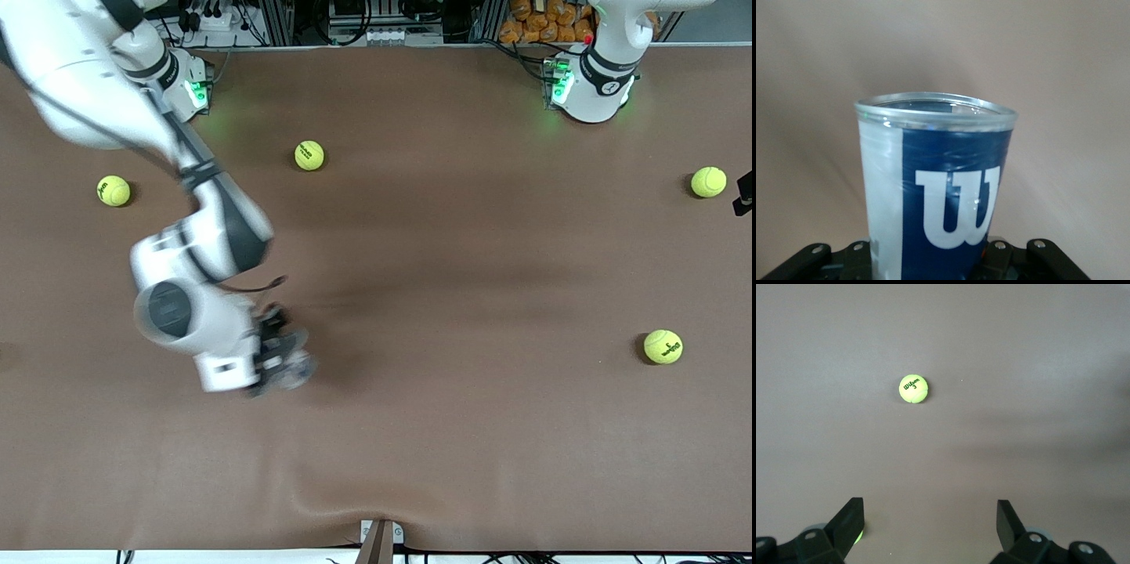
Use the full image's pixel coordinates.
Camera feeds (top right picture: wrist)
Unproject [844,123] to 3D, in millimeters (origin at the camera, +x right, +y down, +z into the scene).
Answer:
(-132, -23, 298)

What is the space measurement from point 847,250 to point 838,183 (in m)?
0.222

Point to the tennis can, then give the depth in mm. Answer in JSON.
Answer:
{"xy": [937, 187], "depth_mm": 90}

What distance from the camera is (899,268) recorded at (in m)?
0.095

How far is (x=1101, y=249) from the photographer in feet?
0.850

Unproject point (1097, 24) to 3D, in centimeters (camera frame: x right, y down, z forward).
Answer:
(16.7, -12.7, 24.5)

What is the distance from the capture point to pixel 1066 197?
26.1 centimetres

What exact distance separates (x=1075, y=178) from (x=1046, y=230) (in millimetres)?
71

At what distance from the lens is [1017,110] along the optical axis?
0.864ft

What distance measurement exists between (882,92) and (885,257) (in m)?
0.226

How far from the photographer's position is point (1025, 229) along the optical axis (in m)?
0.271

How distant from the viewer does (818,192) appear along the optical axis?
311mm

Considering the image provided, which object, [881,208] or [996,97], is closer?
[881,208]

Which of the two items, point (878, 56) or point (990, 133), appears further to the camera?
point (878, 56)

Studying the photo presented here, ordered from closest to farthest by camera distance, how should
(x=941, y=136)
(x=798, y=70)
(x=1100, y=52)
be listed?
(x=941, y=136)
(x=1100, y=52)
(x=798, y=70)

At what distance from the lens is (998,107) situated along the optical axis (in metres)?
0.260

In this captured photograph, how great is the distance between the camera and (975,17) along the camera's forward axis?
263 mm

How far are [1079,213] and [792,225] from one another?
1.247 ft
